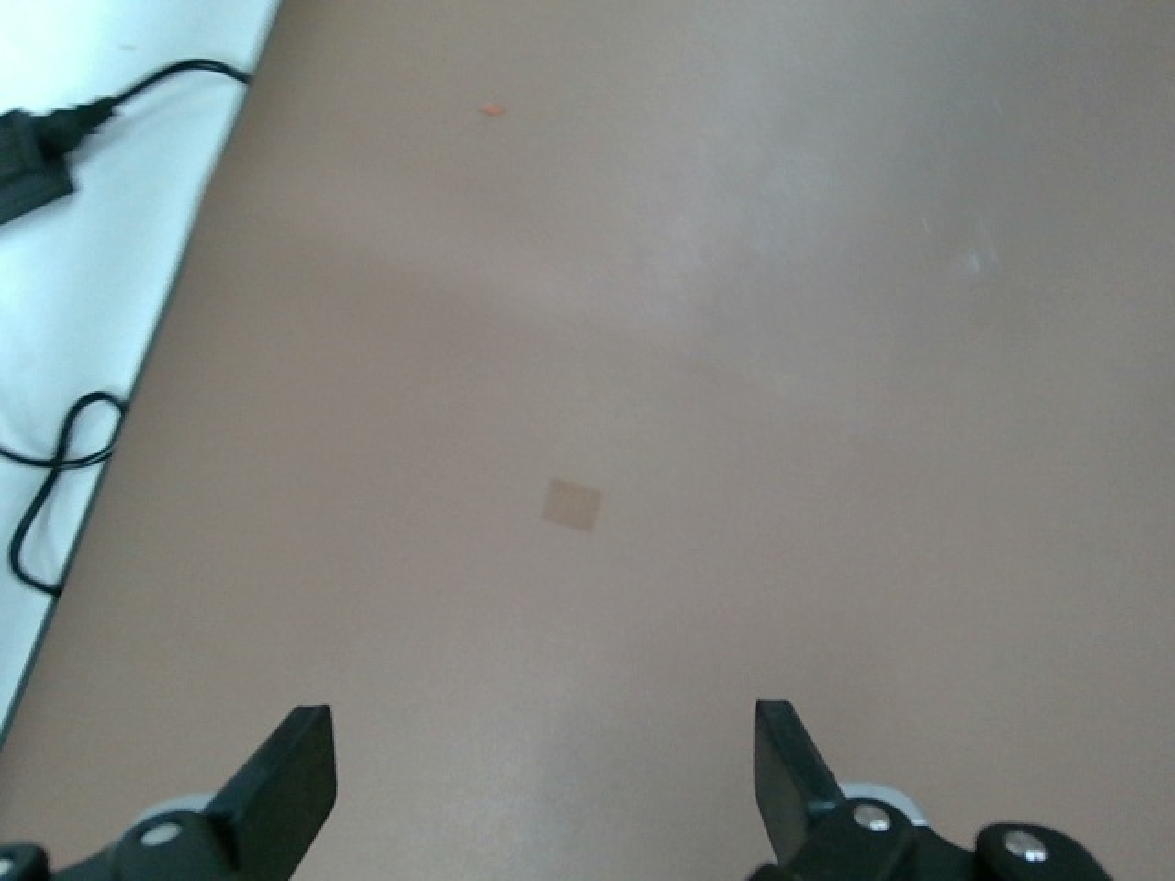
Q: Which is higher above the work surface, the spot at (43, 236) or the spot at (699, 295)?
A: spot at (43, 236)
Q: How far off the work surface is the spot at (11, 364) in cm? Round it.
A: 2
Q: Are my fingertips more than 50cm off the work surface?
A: No.
